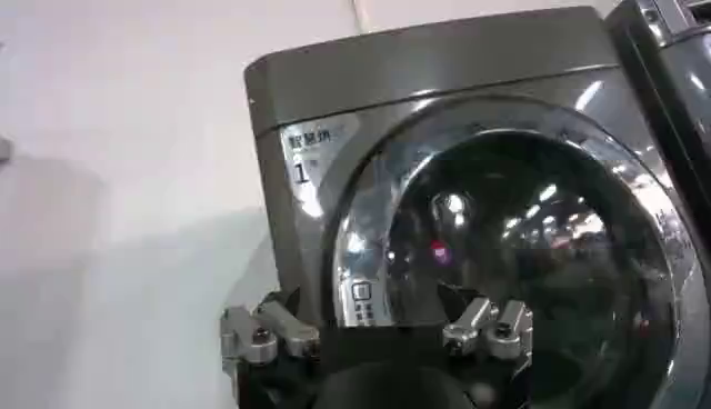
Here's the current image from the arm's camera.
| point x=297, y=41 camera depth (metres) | 1.51 |
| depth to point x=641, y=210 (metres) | 0.54 |
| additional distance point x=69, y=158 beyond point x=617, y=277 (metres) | 0.74 |
